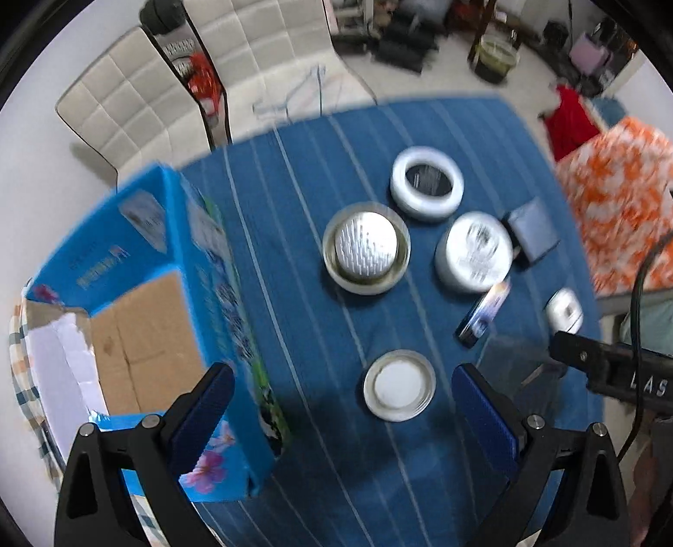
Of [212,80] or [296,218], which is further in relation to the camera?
[212,80]

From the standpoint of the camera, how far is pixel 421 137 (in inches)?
10.90

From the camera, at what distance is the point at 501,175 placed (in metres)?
0.265

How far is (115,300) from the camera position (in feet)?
0.912

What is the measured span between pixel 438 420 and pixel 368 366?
9.7 centimetres

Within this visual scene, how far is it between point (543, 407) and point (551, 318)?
0.366 ft

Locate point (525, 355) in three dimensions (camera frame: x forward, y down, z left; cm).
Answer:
(23.1, 8.9, -21.0)

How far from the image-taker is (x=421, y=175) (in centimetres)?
24.5

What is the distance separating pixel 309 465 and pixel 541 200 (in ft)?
1.380

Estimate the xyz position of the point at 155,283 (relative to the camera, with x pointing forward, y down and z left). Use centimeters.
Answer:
(26.6, 1.0, 21.7)

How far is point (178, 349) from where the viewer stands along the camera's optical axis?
0.828 ft

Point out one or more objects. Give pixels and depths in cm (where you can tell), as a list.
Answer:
- small round tin lid [399,385]: 22.5 cm
- open blue carton [136,322]: 26.3 cm
- white jar [473,251]: 21.9 cm
- counter [322,322]: 25.2 cm
- steel strainer cup [367,248]: 21.7 cm
- white ring-shaped case [427,183]

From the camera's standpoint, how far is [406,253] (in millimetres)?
221

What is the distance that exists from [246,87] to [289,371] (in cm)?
85.5

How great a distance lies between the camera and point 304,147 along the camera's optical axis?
0.927 ft

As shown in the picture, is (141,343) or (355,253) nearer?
(355,253)

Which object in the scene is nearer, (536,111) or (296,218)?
(296,218)

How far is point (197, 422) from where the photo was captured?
75 millimetres
